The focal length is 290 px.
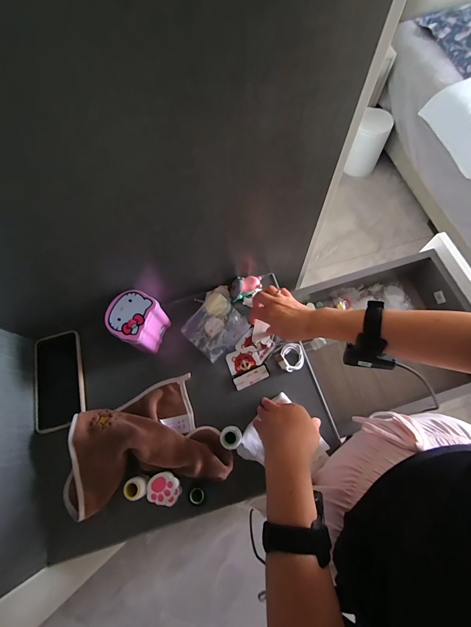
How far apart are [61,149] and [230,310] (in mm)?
422

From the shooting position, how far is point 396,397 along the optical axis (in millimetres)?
595

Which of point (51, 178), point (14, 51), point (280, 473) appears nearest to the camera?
point (280, 473)

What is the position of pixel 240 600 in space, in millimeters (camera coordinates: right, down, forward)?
(18, 940, 937)

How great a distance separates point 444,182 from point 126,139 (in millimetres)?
1190

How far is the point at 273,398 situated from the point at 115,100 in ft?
1.869

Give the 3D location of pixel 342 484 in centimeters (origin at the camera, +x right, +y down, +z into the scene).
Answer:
(13.2, 21.1, 35.4)

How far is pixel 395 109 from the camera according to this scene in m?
1.224

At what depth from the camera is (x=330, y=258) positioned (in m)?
1.313

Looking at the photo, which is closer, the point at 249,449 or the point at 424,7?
the point at 249,449

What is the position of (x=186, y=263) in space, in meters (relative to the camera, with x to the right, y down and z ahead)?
(-0.108, -0.110, 0.633)

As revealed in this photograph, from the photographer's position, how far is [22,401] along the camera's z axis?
0.450 meters

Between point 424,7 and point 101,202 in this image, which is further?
point 424,7

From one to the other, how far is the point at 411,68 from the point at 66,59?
1317 mm

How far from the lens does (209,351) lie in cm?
50.0

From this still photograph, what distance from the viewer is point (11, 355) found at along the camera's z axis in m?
0.454

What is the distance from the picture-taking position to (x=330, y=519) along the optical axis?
0.350 m

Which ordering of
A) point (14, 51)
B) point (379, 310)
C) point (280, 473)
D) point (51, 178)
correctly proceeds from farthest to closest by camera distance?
point (51, 178), point (14, 51), point (379, 310), point (280, 473)

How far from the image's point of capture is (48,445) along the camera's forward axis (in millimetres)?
459

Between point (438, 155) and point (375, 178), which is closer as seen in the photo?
point (438, 155)

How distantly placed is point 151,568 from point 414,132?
189.3cm

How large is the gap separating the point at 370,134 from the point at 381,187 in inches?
9.46

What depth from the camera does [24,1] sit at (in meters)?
0.390
